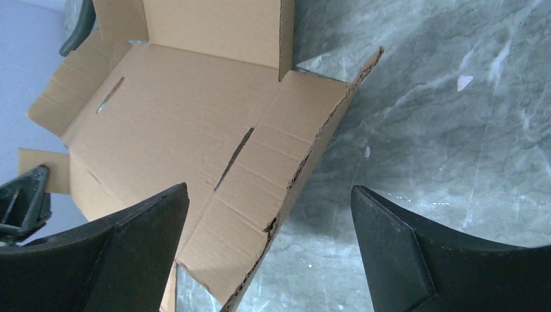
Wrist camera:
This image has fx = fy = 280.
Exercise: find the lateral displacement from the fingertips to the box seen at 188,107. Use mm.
left 88 mm
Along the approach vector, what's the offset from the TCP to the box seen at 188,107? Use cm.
13.7 cm
